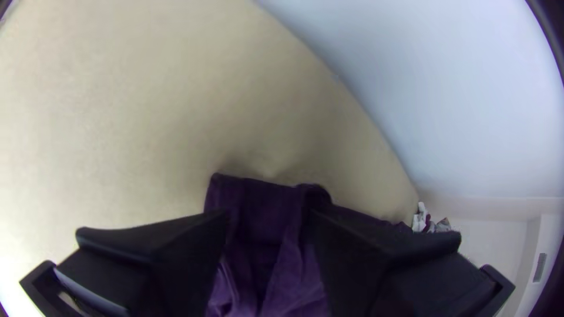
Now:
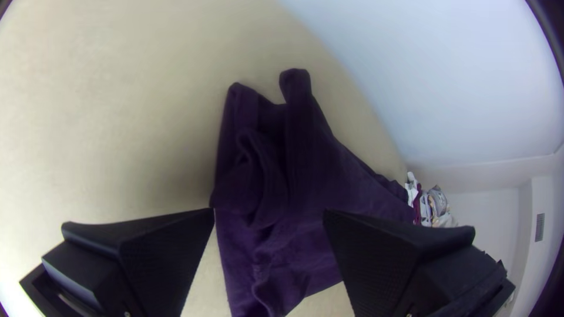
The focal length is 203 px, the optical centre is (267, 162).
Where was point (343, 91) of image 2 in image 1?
[356, 138]
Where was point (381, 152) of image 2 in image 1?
[391, 194]
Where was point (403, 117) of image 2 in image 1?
[422, 148]
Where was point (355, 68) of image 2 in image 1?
[377, 98]
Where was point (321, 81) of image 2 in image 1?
[330, 135]
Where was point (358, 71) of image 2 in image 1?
[380, 102]
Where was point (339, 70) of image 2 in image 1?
[356, 113]
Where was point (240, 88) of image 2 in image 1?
[224, 177]
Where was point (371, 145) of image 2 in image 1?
[380, 191]
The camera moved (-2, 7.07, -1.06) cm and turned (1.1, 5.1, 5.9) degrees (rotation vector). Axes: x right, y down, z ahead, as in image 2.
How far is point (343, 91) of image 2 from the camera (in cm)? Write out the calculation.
In image 1: (356, 138)
Lens distortion: too large to triangulate
Estimated depth ≈ 28.4 cm
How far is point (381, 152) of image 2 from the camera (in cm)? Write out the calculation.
In image 1: (391, 194)
Lens distortion: too large to triangulate
Estimated depth ≈ 40.7 cm
